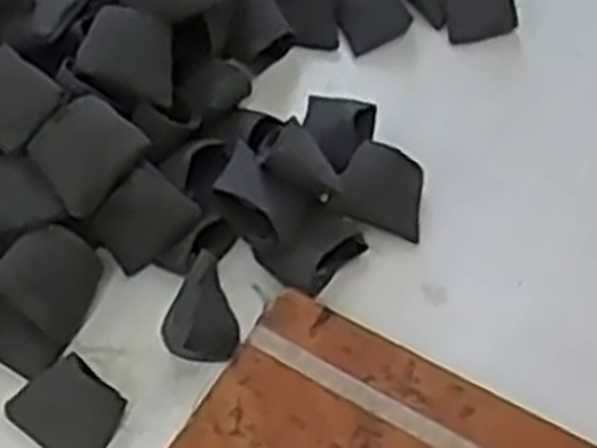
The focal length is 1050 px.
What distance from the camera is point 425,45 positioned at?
21.03 inches

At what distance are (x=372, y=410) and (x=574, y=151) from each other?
170mm

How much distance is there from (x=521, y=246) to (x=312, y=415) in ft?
0.42

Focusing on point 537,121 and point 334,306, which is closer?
point 334,306

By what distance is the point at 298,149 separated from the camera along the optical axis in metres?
0.45

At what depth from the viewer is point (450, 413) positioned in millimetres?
406

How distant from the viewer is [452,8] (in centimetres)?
53.8

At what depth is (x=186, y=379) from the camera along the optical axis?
1.414 ft

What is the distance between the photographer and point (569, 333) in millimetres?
443

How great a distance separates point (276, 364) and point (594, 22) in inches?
10.63

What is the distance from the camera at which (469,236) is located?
18.35 inches

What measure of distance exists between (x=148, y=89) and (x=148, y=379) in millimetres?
123

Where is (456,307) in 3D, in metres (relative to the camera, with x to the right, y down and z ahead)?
(0.068, 0.036, 0.449)

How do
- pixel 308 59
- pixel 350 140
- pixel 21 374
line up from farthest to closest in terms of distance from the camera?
pixel 308 59, pixel 350 140, pixel 21 374

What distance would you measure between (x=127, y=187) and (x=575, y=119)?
0.714 ft

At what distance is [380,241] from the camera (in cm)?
46.0

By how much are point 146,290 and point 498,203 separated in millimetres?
163

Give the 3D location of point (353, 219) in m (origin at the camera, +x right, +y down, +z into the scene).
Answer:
(0.024, -0.002, 0.458)

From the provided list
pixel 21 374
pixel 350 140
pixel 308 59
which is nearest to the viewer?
pixel 21 374

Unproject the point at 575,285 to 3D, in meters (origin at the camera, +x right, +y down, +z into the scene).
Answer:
(0.120, 0.027, 0.454)

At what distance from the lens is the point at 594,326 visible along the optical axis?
1.458ft

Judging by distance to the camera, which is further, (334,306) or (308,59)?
(308,59)

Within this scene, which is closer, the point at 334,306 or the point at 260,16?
the point at 334,306
